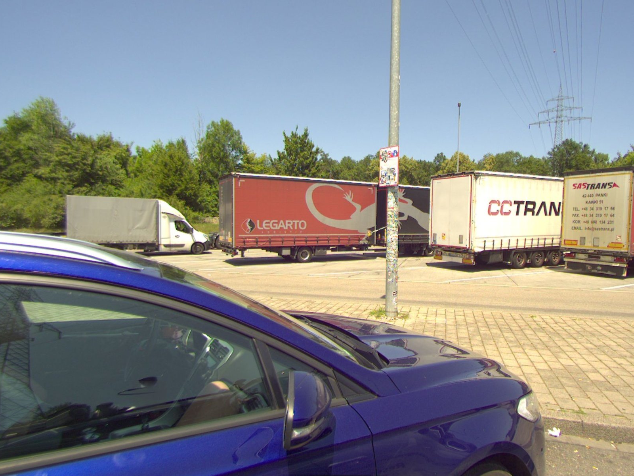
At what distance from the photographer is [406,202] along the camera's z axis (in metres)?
22.0

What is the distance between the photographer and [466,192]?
15504 mm

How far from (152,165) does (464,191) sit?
105 feet

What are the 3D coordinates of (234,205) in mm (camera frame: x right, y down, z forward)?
(-3640, -1371, 17560)

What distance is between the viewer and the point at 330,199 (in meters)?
19.7

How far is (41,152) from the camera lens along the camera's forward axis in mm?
45413

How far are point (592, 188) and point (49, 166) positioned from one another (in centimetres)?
4242

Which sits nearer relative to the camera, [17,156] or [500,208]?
[500,208]

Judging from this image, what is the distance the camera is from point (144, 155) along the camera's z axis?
148ft

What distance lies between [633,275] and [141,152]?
149 feet

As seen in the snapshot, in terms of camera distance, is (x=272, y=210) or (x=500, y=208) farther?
(x=272, y=210)

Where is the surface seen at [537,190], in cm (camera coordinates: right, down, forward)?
(1013, -210, 1731)

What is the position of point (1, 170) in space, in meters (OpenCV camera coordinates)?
(-30.83, -6.33, 40.27)

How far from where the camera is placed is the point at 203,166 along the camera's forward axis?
42.3 m

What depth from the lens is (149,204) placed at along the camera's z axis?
74.2ft

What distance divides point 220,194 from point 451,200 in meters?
10.5

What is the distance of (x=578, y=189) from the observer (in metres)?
15.1

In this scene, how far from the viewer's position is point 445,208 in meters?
16.7

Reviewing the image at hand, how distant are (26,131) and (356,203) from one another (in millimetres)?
38405

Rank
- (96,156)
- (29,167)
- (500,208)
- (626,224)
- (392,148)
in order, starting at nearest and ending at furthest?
(392,148), (626,224), (500,208), (96,156), (29,167)

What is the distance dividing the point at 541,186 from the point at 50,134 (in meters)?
52.6

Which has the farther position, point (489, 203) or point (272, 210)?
point (272, 210)

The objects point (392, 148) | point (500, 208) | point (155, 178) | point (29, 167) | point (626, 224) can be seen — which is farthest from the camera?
point (29, 167)
